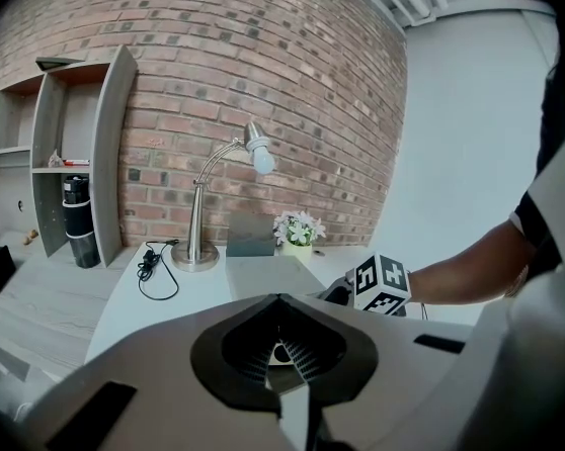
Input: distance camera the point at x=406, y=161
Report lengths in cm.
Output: 83.0 cm.
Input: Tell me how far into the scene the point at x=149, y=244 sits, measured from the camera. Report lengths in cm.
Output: 42.8 cm.
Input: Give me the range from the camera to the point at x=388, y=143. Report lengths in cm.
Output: 78.9 cm.
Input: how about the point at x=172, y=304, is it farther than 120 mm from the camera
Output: Yes.
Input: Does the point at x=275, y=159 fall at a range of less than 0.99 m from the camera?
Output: Yes.
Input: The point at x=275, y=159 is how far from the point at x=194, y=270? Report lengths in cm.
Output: 46.6 cm.
